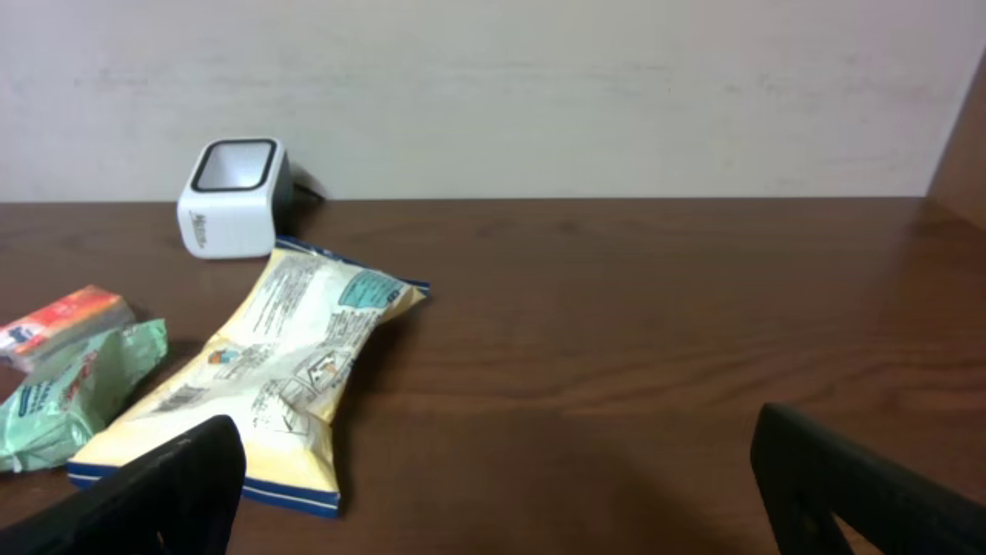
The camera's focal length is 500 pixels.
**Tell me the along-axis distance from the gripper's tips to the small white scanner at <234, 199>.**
37 centimetres.

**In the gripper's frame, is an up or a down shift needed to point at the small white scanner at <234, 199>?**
Down.

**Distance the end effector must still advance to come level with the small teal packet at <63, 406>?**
15 centimetres.

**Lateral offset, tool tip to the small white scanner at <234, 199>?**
Left 24 centimetres.

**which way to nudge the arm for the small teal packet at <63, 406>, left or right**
Left.

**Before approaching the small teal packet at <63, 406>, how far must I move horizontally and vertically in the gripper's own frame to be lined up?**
Left 24 centimetres / down 11 centimetres.

